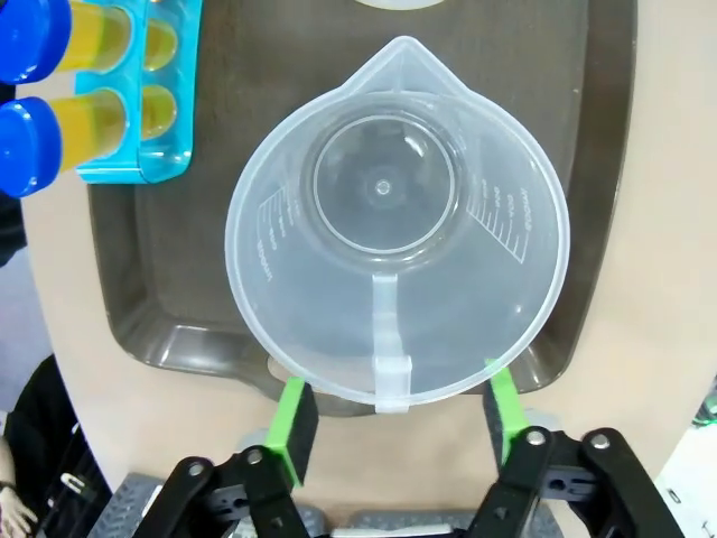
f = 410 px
- How far back from the lens is the jug at (x=399, y=224)? Give it in cm. A rough figure will do.
- 22 centimetres.
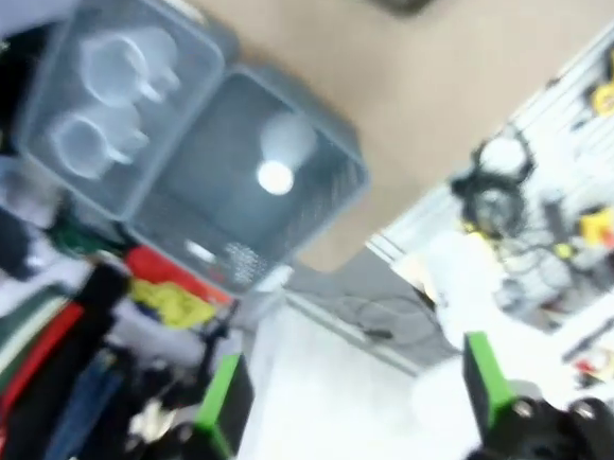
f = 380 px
- How far back from the lens is point (x=163, y=330)? Give it in cm. A rough figure will do.
- 229 centimetres.
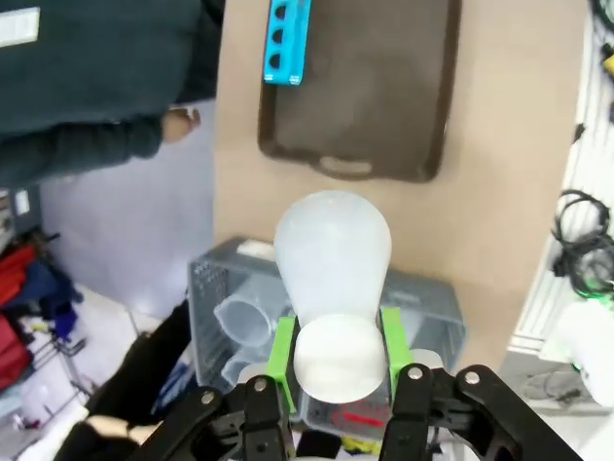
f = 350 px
- How far back from the lens is the flask at (x=332, y=246)? Give it in cm. A rough figure will do.
- 19 centimetres.
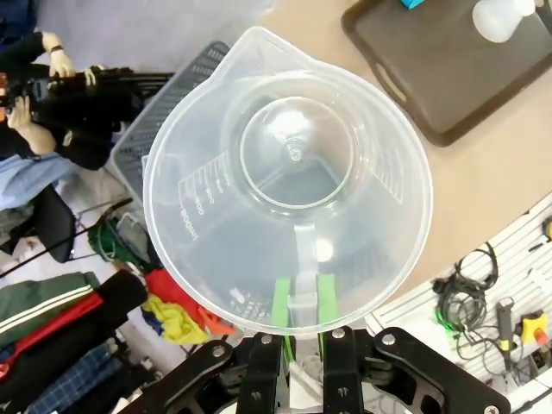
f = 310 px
- How far back from the lens is point (x=89, y=239)? Give it in cm. A rough figure will do.
- 174 centimetres.
